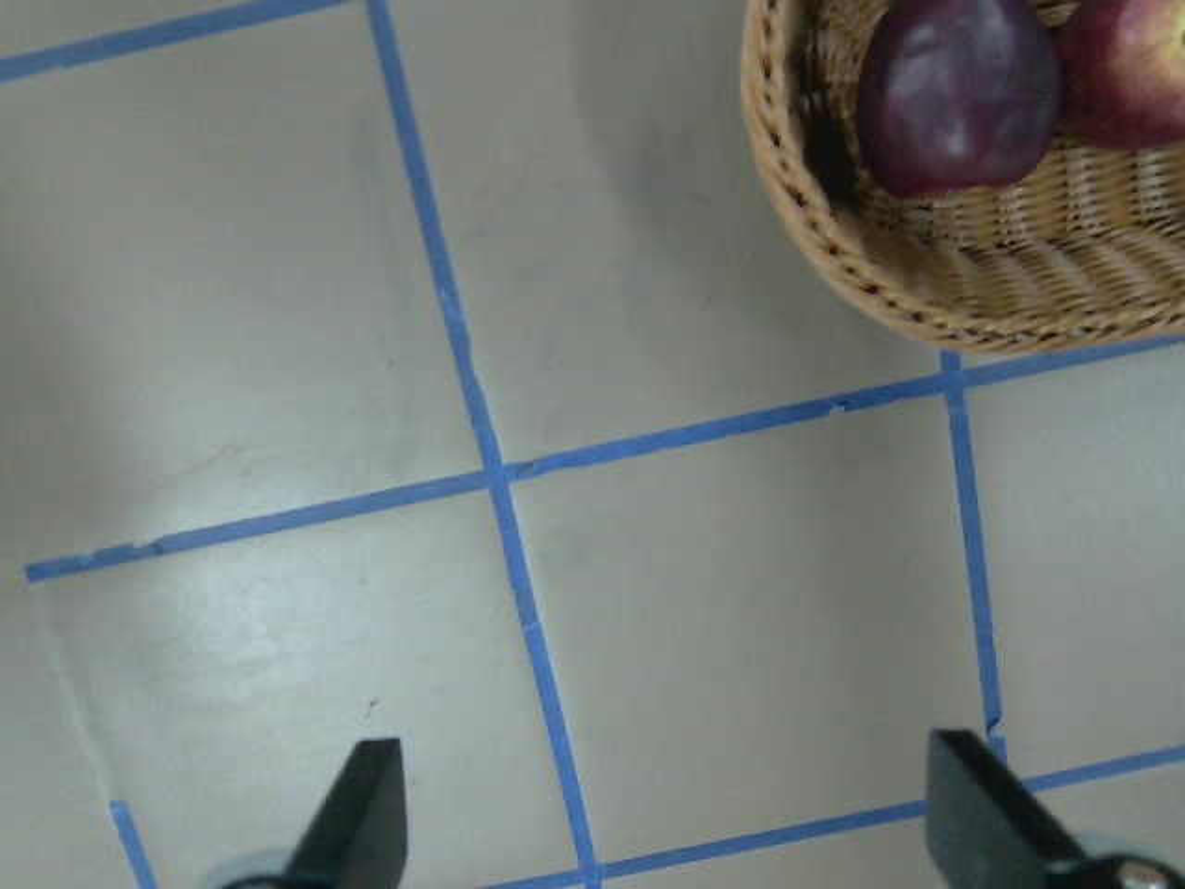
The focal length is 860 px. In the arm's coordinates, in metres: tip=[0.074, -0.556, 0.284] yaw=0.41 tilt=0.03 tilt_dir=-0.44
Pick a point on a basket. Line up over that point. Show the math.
Basket: at (891, 278)
Going straight down, the gripper lands at: (610, 484)
Offset right in the image ≈ 0.117 m
Offset up in the image ≈ 0.097 m
Image right, in the arm's axes = (cos(yaw), sin(yaw)) = (cos(0.41), sin(0.41)) = (0.917, 0.399)
Image up, in the arm's axes = (-sin(yaw), cos(yaw)) = (-0.399, 0.917)
Move = offset right * image right + offset up * image up = 0.117 * (0.917, 0.399) + 0.097 * (-0.399, 0.917) = (0.069, 0.136) m
Target = tip + move = (0.074, -0.556) + (0.069, 0.136) = (0.143, -0.420) m
Length of the move = sqrt(0.069^2 + 0.136^2) = 0.153 m
Lined up before moving (within 0.02 m)? 0.153 >= 0.02, so no
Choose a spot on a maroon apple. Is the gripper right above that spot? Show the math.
Maroon apple: at (960, 89)
Going straight down, the gripper lands at: (610, 484)
Offset right in the image ≈ 0.144 m
Offset up in the image ≈ 0.172 m
Image right, in the arm's axes = (cos(yaw), sin(yaw)) = (cos(0.41), sin(0.41)) = (0.917, 0.399)
Image up, in the arm's axes = (-sin(yaw), cos(yaw)) = (-0.399, 0.917)
Move = offset right * image right + offset up * image up = 0.144 * (0.917, 0.399) + 0.172 * (-0.399, 0.917) = (0.063, 0.215) m
Target = tip + move = (0.074, -0.556) + (0.063, 0.215) = (0.137, -0.341) m
Length of the move = sqrt(0.063^2 + 0.215^2) = 0.224 m
Lined up (within 0.02 m)? 0.224 >= 0.02, so no
